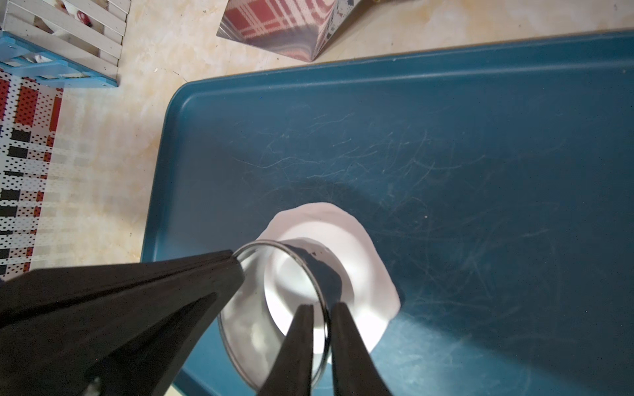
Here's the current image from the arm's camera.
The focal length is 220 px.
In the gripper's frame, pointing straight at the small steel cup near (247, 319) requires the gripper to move down.
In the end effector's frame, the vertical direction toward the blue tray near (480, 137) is up.
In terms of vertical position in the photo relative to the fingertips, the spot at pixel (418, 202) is further up.
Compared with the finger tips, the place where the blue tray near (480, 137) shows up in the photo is higher.
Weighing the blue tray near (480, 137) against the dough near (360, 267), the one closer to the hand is the dough.
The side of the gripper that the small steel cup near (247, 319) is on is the left.
